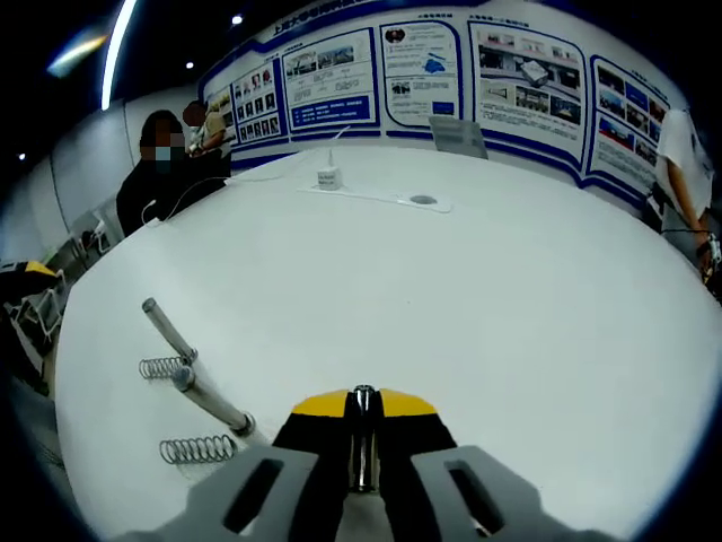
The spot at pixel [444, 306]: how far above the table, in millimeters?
0 millimetres.
